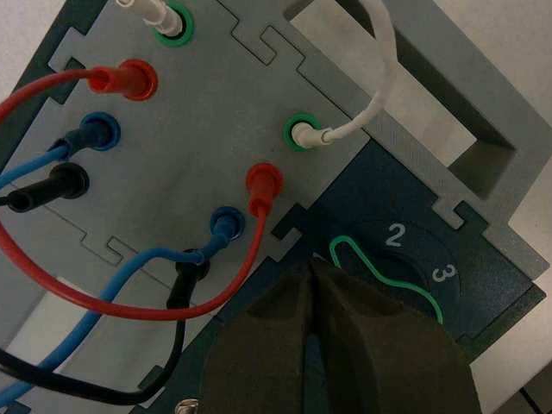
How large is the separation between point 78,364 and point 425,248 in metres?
0.16

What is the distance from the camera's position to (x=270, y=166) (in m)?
0.14

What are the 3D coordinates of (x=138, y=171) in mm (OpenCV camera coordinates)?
(-52, -13, 142)

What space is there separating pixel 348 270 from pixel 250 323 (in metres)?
0.08

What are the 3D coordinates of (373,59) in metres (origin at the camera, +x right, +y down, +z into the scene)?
(0.057, -0.085, 0.214)

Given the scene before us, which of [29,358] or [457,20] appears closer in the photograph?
[29,358]

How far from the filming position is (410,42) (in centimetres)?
12.9

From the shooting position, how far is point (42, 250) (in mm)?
151

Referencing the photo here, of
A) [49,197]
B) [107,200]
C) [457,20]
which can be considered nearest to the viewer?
[49,197]

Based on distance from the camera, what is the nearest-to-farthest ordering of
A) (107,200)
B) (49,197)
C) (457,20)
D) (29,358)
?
1. (49,197)
2. (107,200)
3. (29,358)
4. (457,20)

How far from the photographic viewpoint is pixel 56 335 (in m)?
0.17

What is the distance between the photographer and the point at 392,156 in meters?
0.14

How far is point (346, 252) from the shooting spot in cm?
15.3

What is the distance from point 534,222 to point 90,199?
26.4 centimetres

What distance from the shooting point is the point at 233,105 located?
0.14 meters

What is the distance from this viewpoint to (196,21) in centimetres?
12.6

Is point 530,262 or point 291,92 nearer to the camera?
point 291,92

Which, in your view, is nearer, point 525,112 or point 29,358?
point 525,112

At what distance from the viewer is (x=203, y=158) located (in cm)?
14.0

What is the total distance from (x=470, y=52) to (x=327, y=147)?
0.06m

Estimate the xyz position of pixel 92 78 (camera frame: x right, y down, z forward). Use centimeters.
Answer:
(-4.9, -3.5, 10.2)

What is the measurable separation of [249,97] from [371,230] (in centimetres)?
7.0

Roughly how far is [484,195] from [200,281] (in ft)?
0.40
